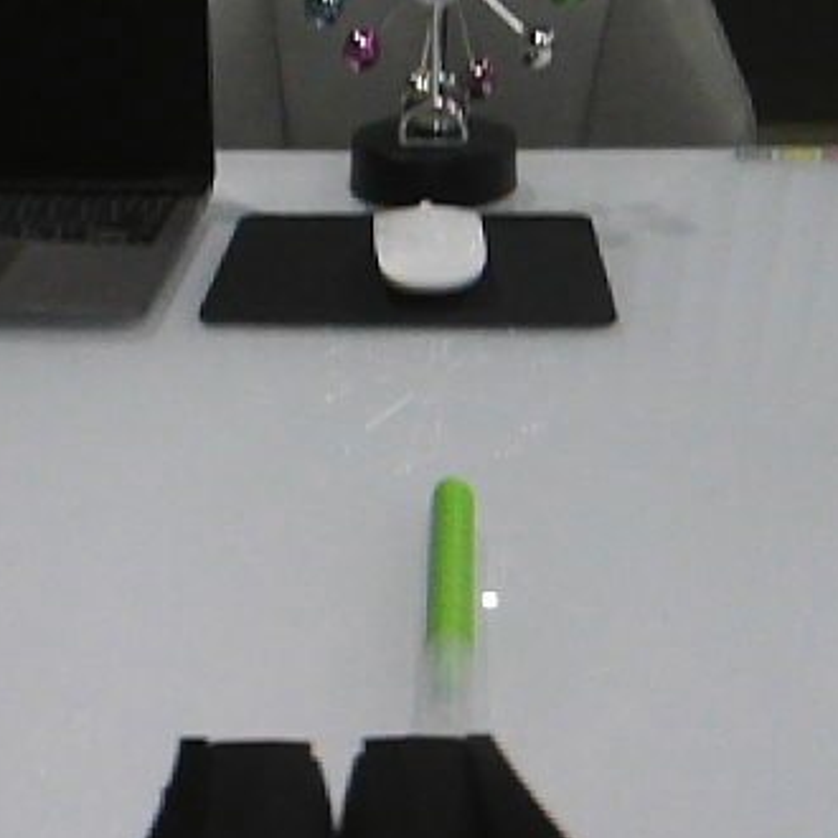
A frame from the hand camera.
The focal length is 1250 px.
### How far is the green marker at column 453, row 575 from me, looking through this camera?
Roughly 41.3 cm.

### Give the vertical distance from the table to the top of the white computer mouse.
Its top is 2.7 cm up.

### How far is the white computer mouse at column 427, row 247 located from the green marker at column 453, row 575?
It comes to 27.6 cm.

